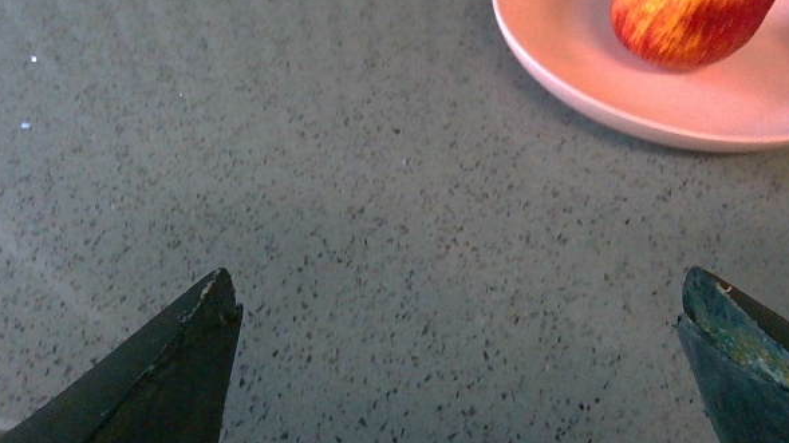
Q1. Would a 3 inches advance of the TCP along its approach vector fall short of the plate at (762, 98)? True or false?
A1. true

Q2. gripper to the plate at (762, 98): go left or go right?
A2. right

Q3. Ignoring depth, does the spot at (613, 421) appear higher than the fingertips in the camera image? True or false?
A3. false

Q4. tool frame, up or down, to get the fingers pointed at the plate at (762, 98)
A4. down

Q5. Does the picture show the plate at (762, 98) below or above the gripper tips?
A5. above

